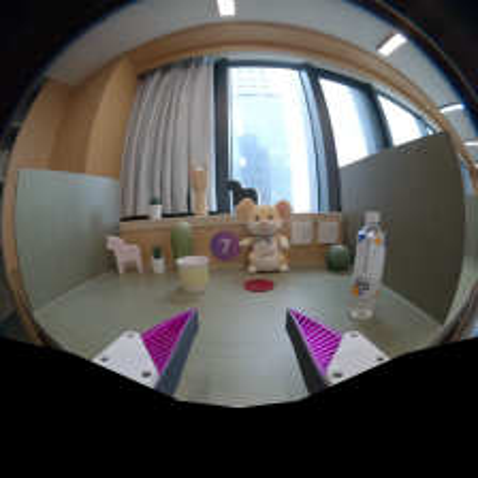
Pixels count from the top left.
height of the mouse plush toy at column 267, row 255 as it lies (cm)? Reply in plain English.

Its top is 22.5cm up.

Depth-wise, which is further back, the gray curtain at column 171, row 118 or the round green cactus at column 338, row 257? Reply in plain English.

That would be the gray curtain.

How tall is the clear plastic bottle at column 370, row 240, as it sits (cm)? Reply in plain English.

It's 19.9cm tall.

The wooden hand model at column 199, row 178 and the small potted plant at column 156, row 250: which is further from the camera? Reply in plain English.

Probably the wooden hand model.

